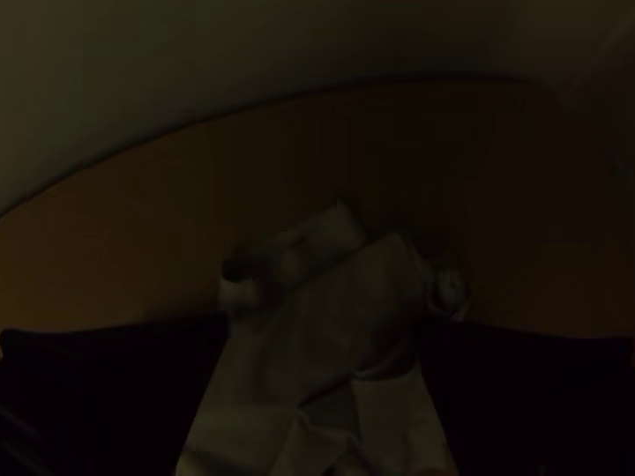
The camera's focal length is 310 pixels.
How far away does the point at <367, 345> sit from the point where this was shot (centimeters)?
24.4
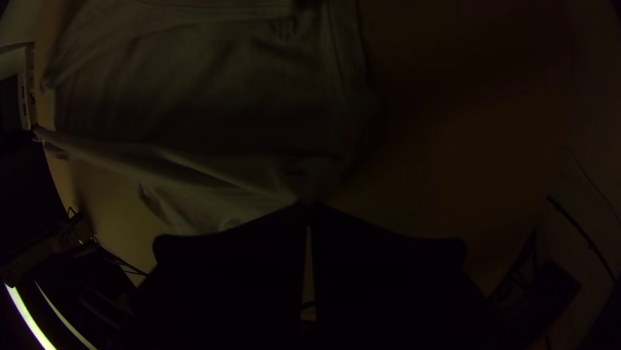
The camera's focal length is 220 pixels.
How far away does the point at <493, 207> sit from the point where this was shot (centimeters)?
17.2
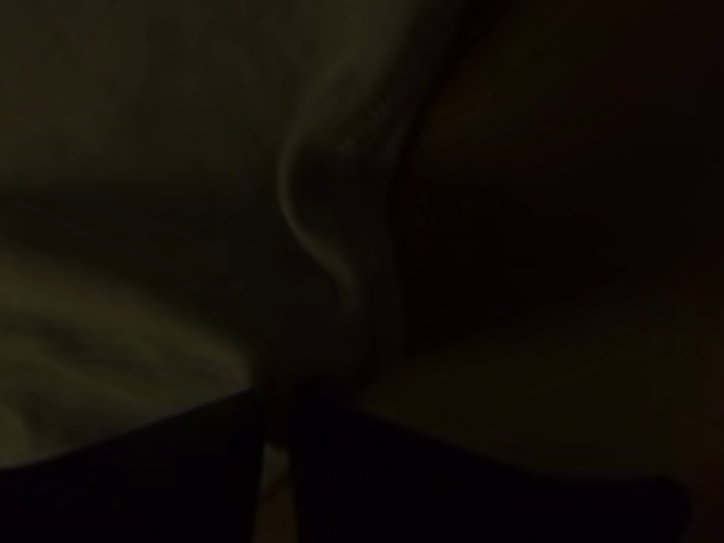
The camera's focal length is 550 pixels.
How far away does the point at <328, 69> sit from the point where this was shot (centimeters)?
8.4
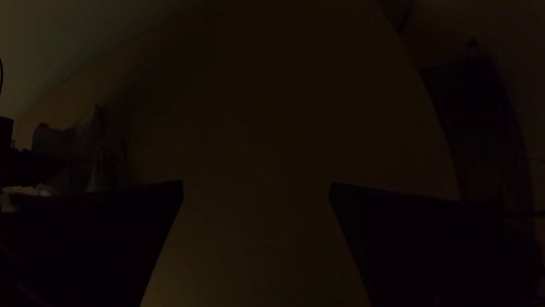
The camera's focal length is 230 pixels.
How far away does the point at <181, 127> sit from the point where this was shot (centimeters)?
34.6
